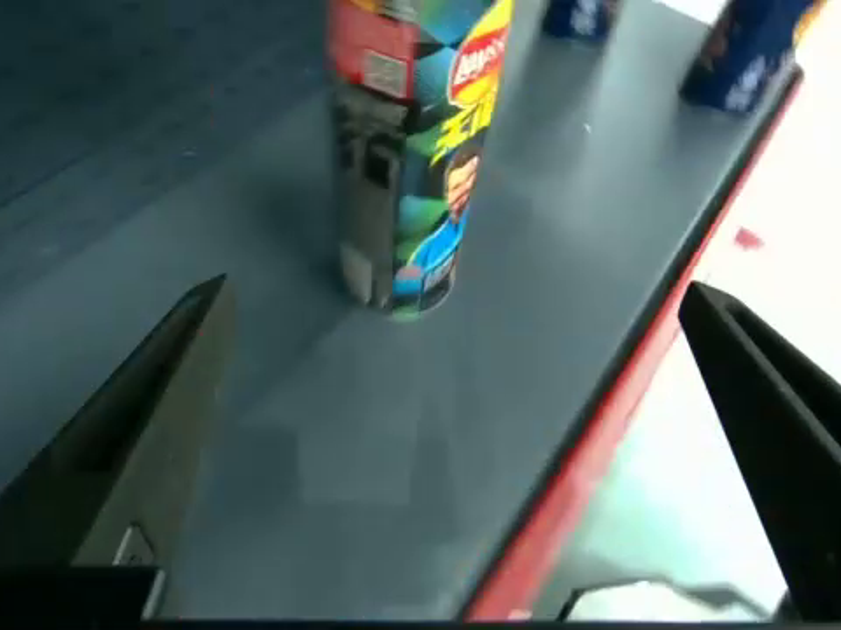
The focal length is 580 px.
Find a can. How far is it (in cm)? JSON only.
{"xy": [417, 49], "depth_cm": 19.5}
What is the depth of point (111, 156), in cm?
32.0
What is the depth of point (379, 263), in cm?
29.5
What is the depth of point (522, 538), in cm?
27.1
